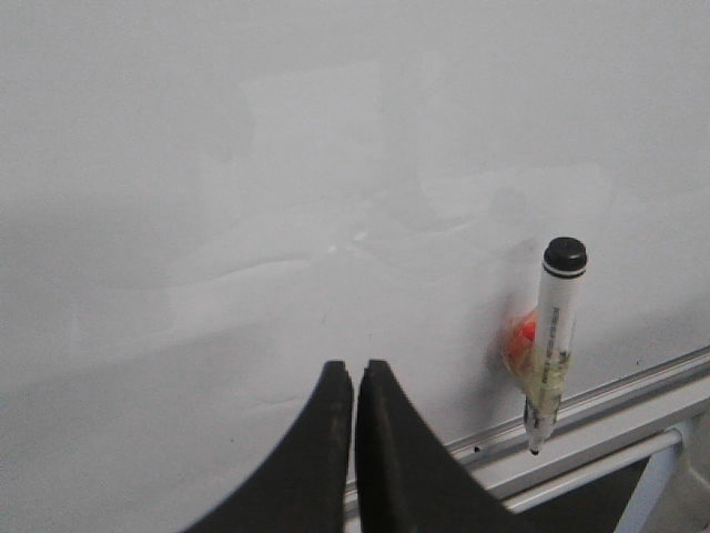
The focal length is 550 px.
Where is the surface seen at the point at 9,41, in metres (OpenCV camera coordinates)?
(-0.085, -0.049, 0.135)

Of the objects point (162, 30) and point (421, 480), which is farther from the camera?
point (162, 30)

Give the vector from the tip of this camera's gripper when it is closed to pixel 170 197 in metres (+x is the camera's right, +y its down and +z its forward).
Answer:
(-0.057, -0.048, 0.053)

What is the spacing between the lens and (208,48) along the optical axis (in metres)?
0.152

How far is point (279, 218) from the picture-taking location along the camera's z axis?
0.609 feet

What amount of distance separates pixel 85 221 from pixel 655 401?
36.5cm

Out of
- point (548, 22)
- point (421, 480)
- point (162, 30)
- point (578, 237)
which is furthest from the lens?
point (578, 237)

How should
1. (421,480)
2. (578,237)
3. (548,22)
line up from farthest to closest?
(578,237) → (548,22) → (421,480)

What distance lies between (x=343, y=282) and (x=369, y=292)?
0.044 ft

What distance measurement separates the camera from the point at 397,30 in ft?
0.551

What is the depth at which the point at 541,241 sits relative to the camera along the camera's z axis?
0.231 metres

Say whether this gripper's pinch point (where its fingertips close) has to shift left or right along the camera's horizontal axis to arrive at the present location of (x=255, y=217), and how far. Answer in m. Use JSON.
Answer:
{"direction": "left", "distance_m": 0.033}

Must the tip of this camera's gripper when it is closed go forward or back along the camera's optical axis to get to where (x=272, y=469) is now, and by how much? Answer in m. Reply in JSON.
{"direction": "back", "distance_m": 0.043}

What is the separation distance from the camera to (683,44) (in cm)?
20.0

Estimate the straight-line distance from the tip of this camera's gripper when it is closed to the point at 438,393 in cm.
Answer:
16.5

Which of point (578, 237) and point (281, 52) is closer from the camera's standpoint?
point (281, 52)

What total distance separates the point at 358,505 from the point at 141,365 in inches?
4.74

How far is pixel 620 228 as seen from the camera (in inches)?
9.58

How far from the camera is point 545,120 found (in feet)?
0.649

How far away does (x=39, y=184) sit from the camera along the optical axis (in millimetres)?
153

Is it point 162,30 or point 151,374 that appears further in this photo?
point 151,374

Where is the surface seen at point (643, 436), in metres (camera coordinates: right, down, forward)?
(0.191, 0.128, 0.367)

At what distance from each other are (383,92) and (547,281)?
0.314ft

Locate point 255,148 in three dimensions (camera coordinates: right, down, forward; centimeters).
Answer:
(-3.1, -3.0, 17.1)

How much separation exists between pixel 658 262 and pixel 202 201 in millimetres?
217

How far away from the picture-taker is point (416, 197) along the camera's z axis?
19.9 cm

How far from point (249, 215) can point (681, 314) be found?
25.1cm
